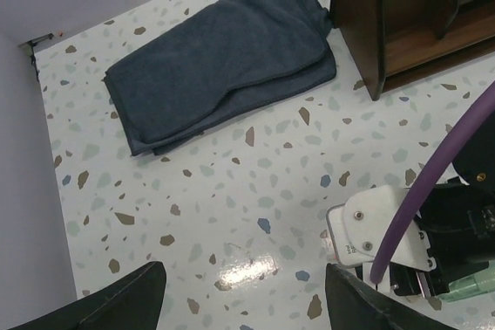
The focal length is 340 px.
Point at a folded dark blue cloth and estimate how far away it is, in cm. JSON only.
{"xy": [222, 70], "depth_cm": 45.2}
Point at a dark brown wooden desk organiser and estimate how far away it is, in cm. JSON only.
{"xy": [431, 36], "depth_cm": 37.5}
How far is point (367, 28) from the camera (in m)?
0.355
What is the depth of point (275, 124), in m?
0.434
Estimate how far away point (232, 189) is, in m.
0.423
